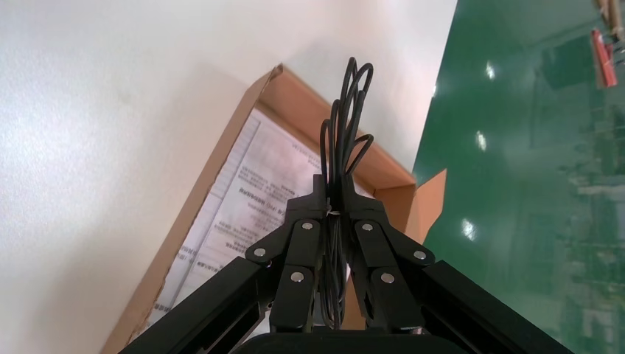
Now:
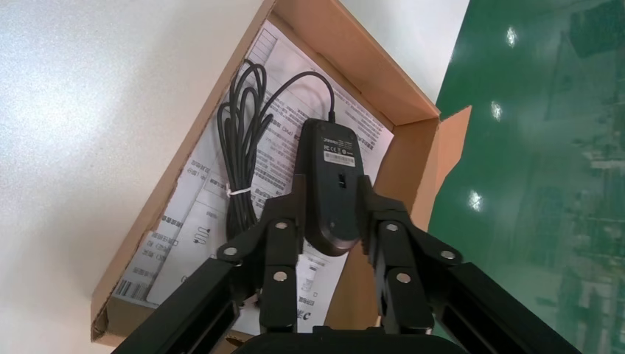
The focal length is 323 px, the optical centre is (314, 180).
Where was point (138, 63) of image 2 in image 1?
[131, 157]
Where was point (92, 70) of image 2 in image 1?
[89, 168]
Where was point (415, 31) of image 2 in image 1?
[390, 99]
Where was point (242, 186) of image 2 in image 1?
moved
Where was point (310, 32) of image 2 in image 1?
[291, 114]
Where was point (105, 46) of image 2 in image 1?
[101, 145]
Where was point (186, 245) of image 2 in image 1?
hidden
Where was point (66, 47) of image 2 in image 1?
[66, 150]
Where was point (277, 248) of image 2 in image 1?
on the gripper
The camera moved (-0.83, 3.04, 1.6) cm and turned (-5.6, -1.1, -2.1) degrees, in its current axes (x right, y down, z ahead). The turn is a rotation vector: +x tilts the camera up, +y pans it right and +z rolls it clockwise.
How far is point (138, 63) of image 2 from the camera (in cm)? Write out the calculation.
In image 1: (131, 157)
Lens distortion: small
Without the rotation = (131, 157) rotated by (5.6, 1.1, 2.1) degrees = (138, 119)
Parallax in y = 119 - 63 = 56 px
Pixels from centre = 119 - 180 = -61 px
Depth = (focal length · move down - pixels from centre · move ahead) / parallax = (323 · 3.04 - (-61) · 1.6) / 56 = (981.92 - (-97.6)) / 56 = 1079.52 / 56 = 19.3 cm
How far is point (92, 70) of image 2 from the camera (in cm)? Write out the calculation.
In image 1: (89, 168)
Lens distortion: small
Without the rotation = (89, 168) rotated by (5.6, 1.1, 2.1) degrees = (97, 128)
Parallax in y = 128 - 70 = 58 px
Pixels from centre = 128 - 180 = -52 px
Depth = (focal length · move down - pixels from centre · move ahead) / parallax = (323 · 3.04 - (-52) · 1.6) / 58 = (981.92 - (-83.2)) / 58 = 1065.12 / 58 = 18.4 cm
